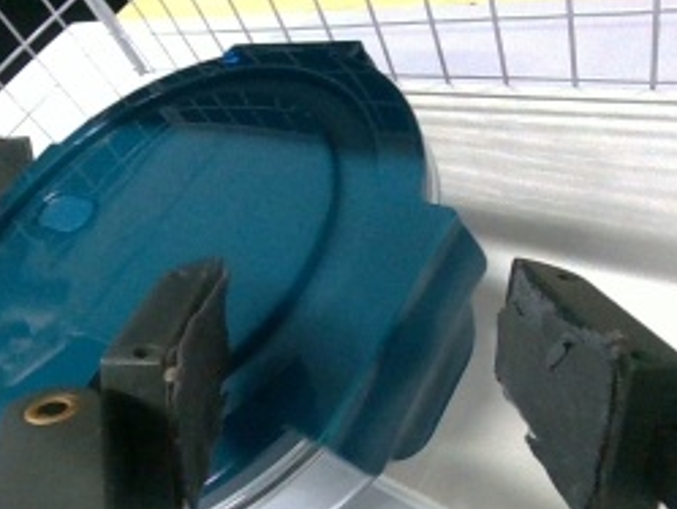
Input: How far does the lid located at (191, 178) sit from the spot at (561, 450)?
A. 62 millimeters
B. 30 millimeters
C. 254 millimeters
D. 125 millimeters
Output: D.
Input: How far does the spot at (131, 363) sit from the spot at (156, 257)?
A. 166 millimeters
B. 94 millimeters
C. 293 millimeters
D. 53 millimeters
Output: B.
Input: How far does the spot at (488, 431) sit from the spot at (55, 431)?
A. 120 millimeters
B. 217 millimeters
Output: A.
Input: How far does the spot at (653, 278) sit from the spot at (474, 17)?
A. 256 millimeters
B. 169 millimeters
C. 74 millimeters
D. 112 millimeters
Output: B.
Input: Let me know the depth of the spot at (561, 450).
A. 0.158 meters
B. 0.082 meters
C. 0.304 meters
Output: B.
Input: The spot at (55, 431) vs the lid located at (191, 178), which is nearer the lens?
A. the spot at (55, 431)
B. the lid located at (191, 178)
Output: A.
